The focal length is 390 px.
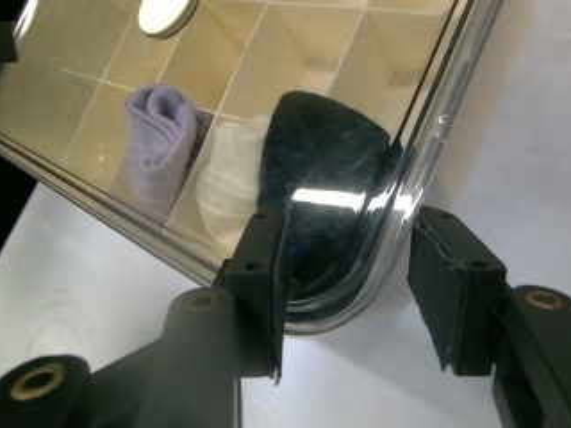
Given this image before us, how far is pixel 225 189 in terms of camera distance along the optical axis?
17.2cm

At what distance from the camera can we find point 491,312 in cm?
6.7

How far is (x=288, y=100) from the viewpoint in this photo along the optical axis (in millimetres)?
135

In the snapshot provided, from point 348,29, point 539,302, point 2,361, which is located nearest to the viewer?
point 539,302

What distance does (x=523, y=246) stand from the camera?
0.153 m

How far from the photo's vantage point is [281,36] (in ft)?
0.685

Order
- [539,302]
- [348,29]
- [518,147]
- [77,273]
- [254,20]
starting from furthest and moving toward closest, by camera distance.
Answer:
[77,273] → [254,20] → [348,29] → [518,147] → [539,302]

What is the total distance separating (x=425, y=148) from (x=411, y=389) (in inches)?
4.33

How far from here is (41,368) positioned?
0.058m

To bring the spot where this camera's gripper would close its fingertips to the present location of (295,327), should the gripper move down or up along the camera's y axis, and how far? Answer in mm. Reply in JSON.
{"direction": "down", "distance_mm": 27}

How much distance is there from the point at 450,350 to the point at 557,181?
12.1cm

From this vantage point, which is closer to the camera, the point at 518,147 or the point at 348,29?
the point at 518,147

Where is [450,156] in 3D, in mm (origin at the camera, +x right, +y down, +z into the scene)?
(77, -27, 176)

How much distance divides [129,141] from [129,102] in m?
0.021

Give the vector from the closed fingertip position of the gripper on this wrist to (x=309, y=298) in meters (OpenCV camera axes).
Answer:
(-0.011, 0.019, 0.003)

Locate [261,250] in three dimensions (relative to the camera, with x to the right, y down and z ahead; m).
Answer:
(-0.005, 0.007, 0.080)

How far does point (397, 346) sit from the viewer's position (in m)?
0.170

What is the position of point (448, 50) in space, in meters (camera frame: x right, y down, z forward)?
(0.048, -0.048, 0.109)

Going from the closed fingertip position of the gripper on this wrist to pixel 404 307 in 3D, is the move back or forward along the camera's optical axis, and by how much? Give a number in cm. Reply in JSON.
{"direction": "forward", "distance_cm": 6.1}

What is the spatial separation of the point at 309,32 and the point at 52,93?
0.187 metres

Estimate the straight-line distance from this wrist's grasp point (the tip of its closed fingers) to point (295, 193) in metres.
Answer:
0.027

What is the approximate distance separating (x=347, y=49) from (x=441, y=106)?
0.071 meters

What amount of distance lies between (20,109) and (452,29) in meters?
0.274

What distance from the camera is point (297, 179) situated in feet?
0.426

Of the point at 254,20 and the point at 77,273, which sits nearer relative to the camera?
the point at 254,20

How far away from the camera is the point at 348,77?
17.0 cm

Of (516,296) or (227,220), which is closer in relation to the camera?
(516,296)
